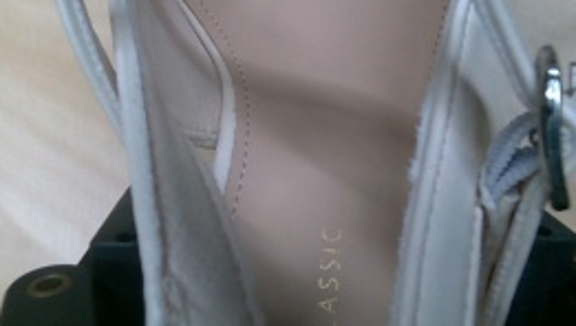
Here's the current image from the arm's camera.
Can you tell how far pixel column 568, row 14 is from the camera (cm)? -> 18 centimetres.
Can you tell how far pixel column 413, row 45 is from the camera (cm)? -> 11 centimetres.
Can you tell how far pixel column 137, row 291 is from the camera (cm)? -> 7 centimetres.
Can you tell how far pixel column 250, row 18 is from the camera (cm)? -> 11 centimetres.
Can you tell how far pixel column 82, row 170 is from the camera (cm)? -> 18 centimetres.
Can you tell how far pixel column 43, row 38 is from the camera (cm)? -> 18 centimetres.
